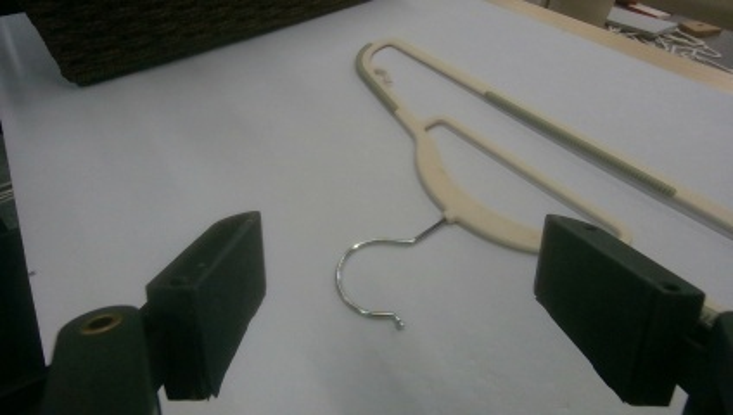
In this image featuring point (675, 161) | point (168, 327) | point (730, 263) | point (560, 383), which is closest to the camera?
point (168, 327)

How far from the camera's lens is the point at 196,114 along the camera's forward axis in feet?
0.964

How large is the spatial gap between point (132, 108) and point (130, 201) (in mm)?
109

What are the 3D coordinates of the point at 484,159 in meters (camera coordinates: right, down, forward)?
(0.082, -0.033, 0.256)

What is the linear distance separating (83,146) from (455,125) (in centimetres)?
27.1

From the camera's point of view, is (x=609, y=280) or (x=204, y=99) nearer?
(x=609, y=280)

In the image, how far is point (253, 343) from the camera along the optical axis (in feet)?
0.567

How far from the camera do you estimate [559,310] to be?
8.6cm

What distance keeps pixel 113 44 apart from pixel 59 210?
16.7 cm

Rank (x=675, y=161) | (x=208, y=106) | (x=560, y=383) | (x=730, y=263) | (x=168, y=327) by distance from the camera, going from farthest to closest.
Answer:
1. (x=208, y=106)
2. (x=675, y=161)
3. (x=730, y=263)
4. (x=560, y=383)
5. (x=168, y=327)

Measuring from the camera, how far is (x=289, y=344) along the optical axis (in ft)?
0.565

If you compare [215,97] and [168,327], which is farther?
[215,97]

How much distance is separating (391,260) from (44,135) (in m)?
0.277

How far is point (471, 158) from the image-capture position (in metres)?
0.257

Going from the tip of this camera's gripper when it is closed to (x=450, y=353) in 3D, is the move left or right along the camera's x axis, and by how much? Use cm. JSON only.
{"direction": "right", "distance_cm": 2.9}

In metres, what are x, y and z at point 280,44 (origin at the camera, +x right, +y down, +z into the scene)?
(-0.084, -0.165, 0.374)

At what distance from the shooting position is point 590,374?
16.0 centimetres

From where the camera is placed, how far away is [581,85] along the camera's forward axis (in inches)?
12.62

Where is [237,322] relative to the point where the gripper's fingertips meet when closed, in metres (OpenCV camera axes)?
(-0.037, 0.017, -0.031)

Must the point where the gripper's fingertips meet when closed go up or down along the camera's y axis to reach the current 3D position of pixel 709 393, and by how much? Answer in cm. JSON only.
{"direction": "down", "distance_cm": 2.1}

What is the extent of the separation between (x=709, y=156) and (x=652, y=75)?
0.378 feet

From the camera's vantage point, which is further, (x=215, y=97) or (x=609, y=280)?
(x=215, y=97)

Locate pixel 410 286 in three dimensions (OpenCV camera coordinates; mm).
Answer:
(23, 39, 191)

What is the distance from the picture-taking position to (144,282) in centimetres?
19.5

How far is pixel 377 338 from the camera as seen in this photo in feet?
0.568

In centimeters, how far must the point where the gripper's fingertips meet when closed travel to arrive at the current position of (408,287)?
8.6

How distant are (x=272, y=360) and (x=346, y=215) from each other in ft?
0.297
